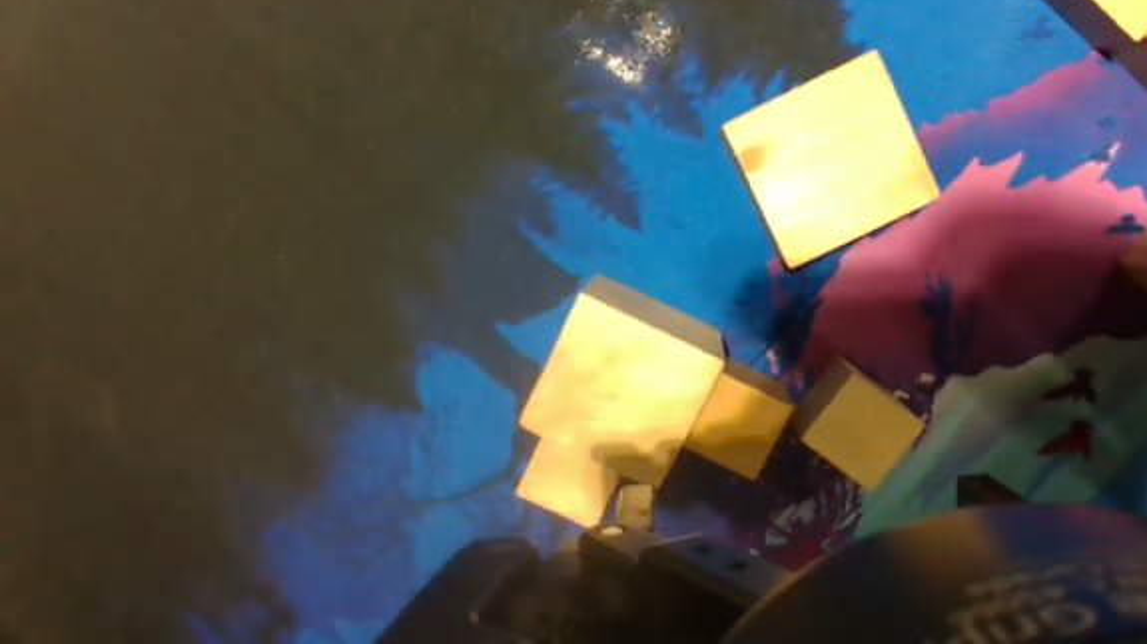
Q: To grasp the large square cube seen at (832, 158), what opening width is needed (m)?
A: roughly 0.052 meters
